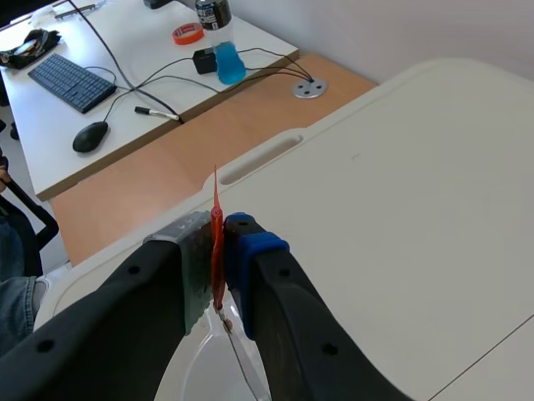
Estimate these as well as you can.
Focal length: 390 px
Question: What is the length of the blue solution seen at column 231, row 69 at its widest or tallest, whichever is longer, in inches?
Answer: 3.8

